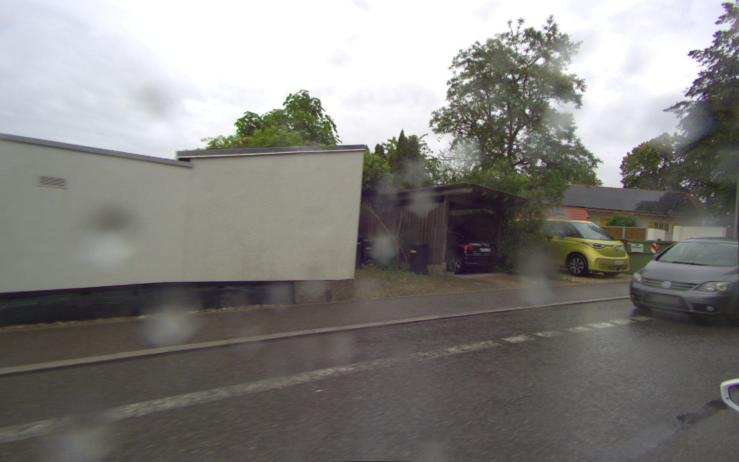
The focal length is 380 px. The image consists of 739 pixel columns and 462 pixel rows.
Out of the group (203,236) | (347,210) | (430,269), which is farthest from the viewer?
(430,269)

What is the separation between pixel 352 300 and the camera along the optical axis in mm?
7322

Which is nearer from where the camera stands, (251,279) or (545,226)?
(251,279)

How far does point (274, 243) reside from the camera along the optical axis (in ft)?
22.0

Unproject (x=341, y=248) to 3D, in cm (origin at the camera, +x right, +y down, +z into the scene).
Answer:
(-60, 29, 742)

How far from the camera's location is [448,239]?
11281 millimetres

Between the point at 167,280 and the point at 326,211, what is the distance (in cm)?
289

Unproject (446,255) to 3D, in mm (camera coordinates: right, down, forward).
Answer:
(2386, 667, 12174)

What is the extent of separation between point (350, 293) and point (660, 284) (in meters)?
6.30

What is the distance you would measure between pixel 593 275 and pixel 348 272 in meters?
8.99

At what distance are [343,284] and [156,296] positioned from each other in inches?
124

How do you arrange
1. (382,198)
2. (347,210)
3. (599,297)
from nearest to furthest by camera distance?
(347,210)
(599,297)
(382,198)

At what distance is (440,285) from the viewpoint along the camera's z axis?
8.92 meters

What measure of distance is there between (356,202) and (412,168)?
31.0 ft

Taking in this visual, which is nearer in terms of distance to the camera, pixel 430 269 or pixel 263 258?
pixel 263 258

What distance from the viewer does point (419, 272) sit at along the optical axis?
1096cm

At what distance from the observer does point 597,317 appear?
22.5 ft

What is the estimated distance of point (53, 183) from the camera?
5.06 m

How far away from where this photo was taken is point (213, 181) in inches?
242

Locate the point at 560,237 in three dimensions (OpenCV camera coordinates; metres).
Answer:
(6.57, 0.13, 13.19)

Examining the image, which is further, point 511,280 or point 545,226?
point 545,226

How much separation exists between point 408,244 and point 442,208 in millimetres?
1423

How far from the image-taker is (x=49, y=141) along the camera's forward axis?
5.04 meters
